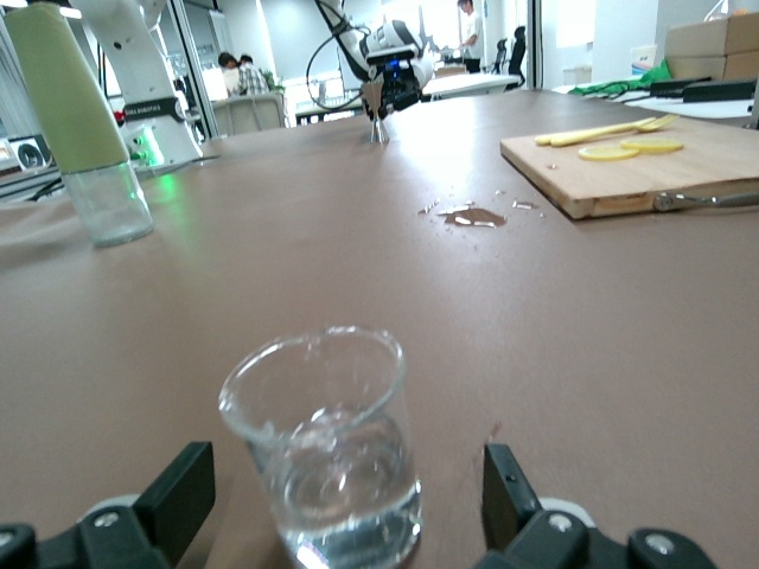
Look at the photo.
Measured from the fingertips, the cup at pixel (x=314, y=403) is 0.044 m away.
